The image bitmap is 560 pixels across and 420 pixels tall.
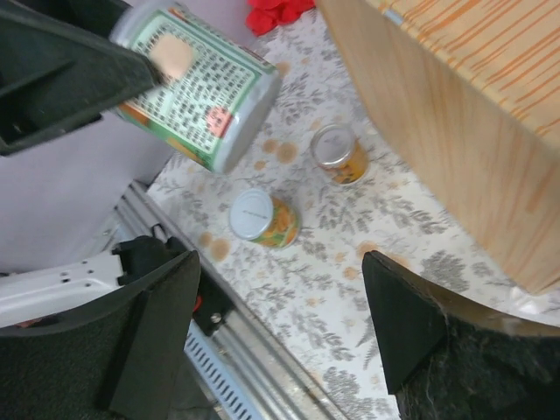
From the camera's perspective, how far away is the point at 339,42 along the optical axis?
352 mm

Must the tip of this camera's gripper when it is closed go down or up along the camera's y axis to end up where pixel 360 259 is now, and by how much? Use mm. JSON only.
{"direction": "down", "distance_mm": 44}

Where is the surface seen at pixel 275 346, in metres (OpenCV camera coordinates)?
(-0.012, 0.192, 0.494)

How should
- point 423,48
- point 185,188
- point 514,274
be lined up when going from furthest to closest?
point 185,188 > point 514,274 > point 423,48

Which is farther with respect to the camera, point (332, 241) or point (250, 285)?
point (250, 285)

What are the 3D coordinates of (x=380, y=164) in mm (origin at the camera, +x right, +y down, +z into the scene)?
(142, -73, 502)

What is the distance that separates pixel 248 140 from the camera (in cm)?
18.3

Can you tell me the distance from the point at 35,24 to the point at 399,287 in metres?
0.176

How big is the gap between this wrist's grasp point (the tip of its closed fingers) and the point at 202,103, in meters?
0.078

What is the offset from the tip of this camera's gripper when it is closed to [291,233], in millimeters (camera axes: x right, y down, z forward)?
(14, 10, 364)

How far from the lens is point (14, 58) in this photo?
15.2cm

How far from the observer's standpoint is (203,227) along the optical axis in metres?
0.627

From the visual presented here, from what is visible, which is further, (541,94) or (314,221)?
(314,221)

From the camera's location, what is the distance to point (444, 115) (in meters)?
0.224

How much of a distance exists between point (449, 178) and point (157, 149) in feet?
2.079

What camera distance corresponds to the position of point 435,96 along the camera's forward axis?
216mm

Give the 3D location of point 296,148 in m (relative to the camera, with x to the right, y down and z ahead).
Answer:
(0.022, -0.111, 0.581)

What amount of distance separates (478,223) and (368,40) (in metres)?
0.210

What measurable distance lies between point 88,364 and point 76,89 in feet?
0.448

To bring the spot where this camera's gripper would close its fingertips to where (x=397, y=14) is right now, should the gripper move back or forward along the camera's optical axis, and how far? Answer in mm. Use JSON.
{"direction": "forward", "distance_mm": 43}

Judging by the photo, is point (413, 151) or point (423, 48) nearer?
point (423, 48)

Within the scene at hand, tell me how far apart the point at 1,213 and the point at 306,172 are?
0.562m

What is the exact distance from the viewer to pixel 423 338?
3.43 inches

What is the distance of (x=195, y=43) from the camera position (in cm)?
15.6

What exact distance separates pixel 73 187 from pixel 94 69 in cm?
63.6

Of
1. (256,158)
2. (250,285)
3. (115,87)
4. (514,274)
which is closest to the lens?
(115,87)

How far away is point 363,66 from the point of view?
1.085ft
